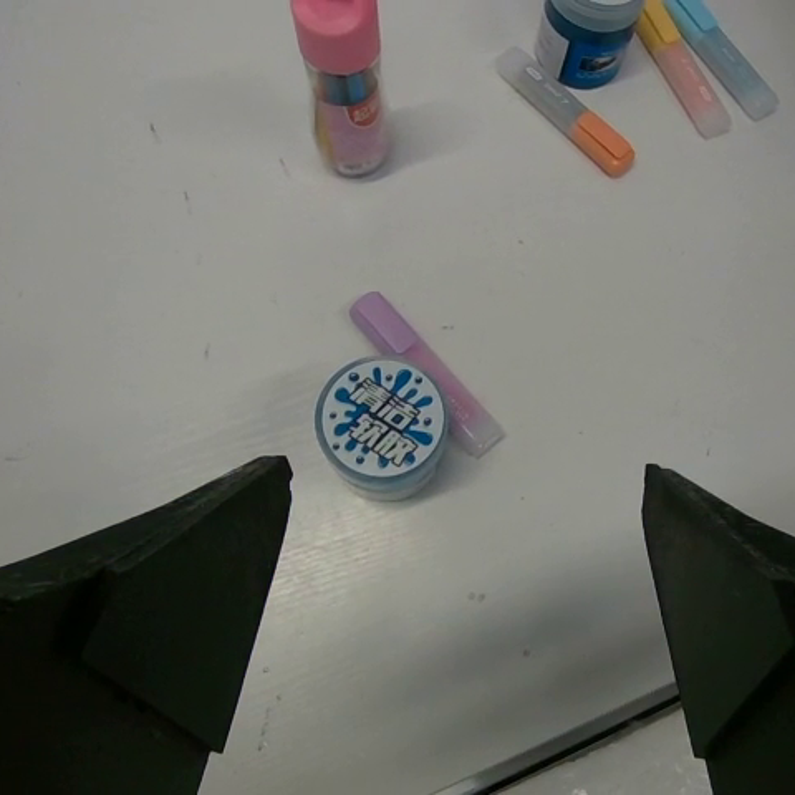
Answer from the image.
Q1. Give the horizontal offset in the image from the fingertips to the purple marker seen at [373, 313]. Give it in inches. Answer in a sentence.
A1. Lining my fingers up with the purple marker seen at [373, 313] takes a sideways move of 2.5 in to the left.

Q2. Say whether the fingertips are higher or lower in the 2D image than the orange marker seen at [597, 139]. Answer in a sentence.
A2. In the 2D image, the fingertips appear lower than the orange marker seen at [597, 139].

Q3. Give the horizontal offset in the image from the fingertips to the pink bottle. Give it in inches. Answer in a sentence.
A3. Lining my fingers up with the pink bottle takes a sideways move of 2.7 in to the left.

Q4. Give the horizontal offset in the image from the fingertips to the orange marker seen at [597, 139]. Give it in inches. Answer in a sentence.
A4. Lining my fingers up with the orange marker seen at [597, 139] takes a sideways move of 3.0 in to the right.

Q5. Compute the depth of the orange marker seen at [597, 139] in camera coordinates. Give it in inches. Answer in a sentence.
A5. The orange marker seen at [597, 139] sits 17.0 in from the camera.

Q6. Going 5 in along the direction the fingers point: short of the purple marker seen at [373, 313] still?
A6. Yep

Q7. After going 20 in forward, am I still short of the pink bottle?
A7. Nope

